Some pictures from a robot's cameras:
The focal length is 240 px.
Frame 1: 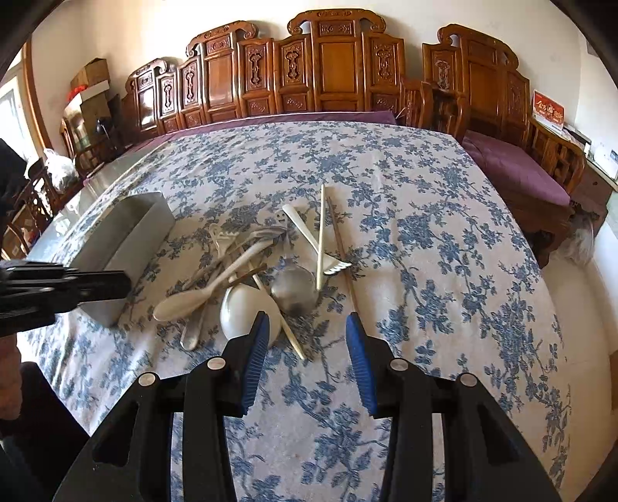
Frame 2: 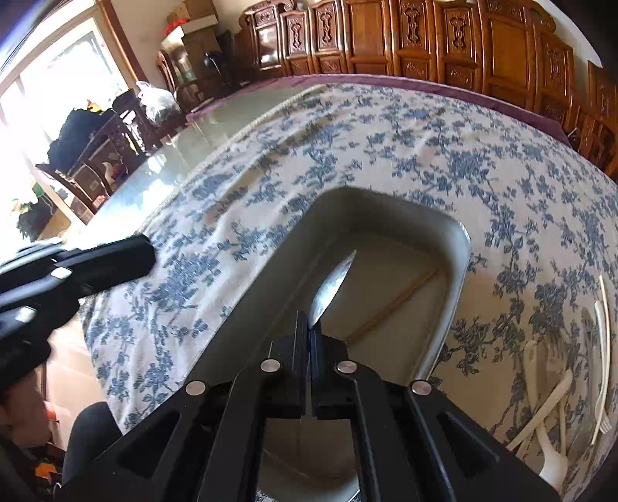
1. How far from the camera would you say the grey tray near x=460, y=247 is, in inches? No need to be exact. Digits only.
6
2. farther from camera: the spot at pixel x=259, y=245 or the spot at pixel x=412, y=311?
spot at pixel x=259, y=245
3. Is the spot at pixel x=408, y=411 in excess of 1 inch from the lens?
yes
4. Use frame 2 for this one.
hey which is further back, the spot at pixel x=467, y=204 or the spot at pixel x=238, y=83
spot at pixel x=238, y=83
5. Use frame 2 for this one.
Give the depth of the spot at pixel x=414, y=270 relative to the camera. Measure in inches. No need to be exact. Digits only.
7
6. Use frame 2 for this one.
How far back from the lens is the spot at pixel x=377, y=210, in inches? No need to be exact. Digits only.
7
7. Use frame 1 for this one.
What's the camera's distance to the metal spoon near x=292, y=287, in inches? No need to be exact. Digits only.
9
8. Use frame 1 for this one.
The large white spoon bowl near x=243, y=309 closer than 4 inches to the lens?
no
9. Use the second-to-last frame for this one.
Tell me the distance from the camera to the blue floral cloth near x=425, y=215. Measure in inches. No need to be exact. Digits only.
12
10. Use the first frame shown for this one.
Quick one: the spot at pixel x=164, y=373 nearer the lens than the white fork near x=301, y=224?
yes
